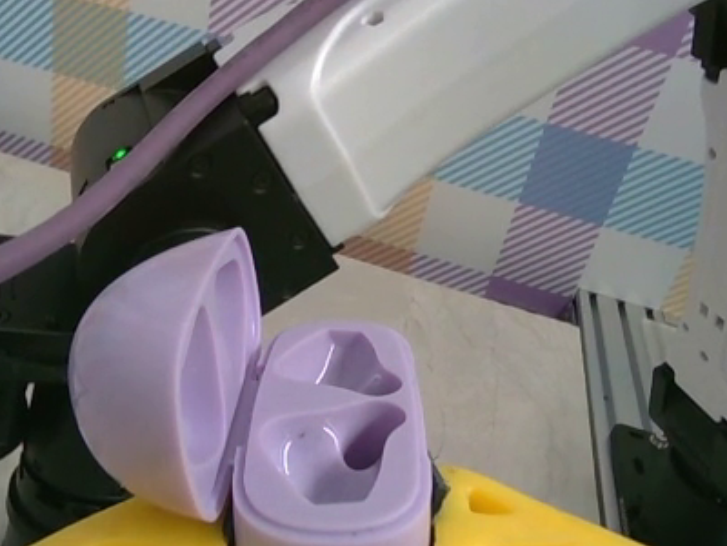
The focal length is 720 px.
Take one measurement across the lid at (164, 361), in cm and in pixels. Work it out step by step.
Physical size ≈ 2.1 cm
Opposite edges: (72, 341), (246, 380)
Size in pixels = √((246 − 72)² + (380 − 341)²) = 178 px
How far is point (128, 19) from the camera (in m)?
0.747
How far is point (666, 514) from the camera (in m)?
0.446
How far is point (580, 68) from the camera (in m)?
0.214
